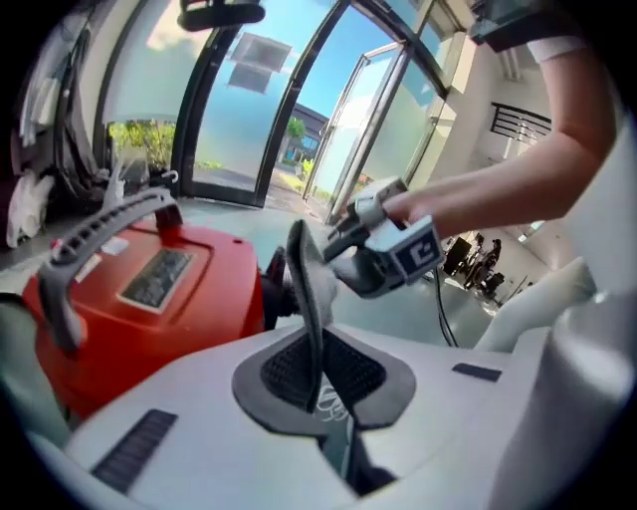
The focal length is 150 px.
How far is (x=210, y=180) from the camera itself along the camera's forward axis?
1.05 metres

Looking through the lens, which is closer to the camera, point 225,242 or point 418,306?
point 225,242

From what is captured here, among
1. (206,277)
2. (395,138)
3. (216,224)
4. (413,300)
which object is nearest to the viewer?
(206,277)

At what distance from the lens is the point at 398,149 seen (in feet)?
5.05

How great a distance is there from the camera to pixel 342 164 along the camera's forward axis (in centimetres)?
149.5

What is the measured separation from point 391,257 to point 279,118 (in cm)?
137.0

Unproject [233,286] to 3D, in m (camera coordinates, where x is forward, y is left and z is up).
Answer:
(0.093, 0.057, -0.023)

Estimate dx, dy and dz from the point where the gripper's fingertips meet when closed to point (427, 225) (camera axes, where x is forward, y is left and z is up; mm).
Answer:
(6, -89, 78)

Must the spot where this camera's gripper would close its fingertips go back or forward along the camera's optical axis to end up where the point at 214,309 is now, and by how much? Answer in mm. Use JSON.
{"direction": "back", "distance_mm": 35}

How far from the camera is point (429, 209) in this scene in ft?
0.42

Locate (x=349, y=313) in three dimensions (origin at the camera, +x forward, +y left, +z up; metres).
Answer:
(0.719, -0.160, -0.304)

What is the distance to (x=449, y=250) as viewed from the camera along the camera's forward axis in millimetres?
3042

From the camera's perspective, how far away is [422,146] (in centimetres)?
156.1

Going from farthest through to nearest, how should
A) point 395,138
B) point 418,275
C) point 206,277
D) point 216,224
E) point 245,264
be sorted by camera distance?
point 395,138 → point 216,224 → point 418,275 → point 245,264 → point 206,277

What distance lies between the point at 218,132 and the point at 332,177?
1231 millimetres

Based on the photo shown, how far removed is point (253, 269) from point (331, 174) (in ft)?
5.95

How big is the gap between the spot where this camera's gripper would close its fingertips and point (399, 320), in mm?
926

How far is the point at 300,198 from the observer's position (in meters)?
2.35

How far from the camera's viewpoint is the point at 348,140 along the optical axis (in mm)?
1407

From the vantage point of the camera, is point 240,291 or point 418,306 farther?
point 418,306

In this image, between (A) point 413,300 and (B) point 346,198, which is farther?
(B) point 346,198

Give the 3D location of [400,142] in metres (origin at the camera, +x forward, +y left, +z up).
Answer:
(1.486, -1.023, 1.366)

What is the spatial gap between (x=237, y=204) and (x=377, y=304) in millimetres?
1391

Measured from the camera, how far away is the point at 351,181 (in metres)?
1.51

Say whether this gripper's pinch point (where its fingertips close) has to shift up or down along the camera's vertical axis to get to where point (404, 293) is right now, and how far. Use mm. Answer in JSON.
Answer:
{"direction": "down", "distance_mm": 276}

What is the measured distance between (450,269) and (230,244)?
4390 millimetres

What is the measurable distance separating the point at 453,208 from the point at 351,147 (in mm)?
1661
